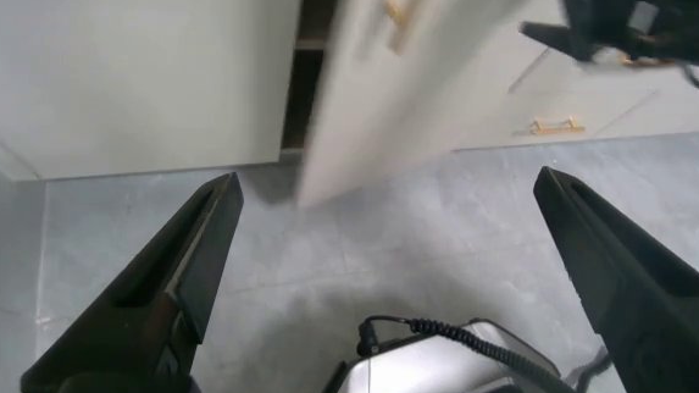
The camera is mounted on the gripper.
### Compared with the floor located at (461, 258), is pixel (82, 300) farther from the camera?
no

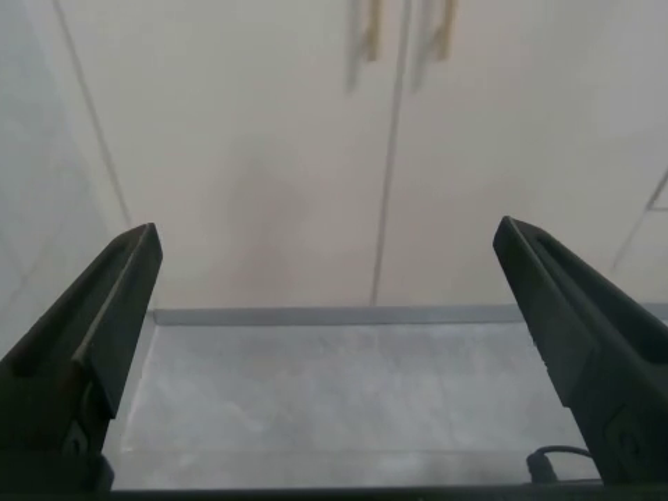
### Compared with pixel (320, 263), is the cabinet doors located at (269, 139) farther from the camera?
no

